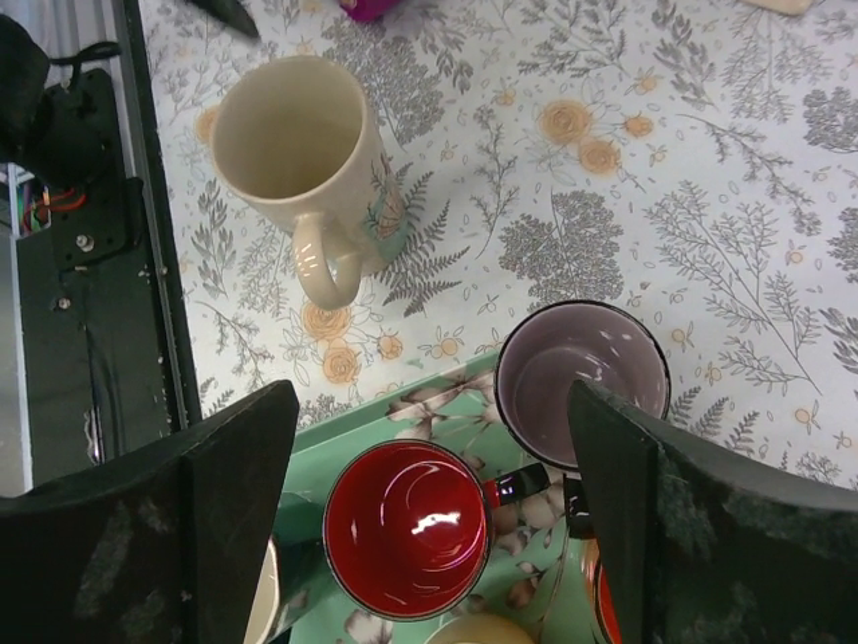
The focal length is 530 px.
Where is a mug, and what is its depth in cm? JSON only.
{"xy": [409, 535], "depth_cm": 33.0}
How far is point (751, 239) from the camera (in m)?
0.36
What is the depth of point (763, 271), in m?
0.36
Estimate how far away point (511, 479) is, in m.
0.27
